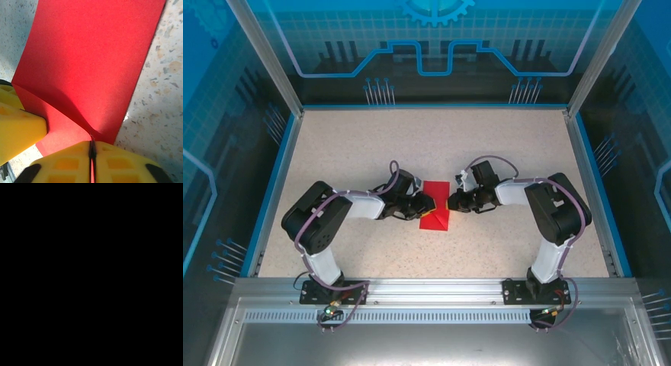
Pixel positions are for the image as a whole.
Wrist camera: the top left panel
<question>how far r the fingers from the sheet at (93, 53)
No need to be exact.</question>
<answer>Estimated at 6 centimetres.</answer>
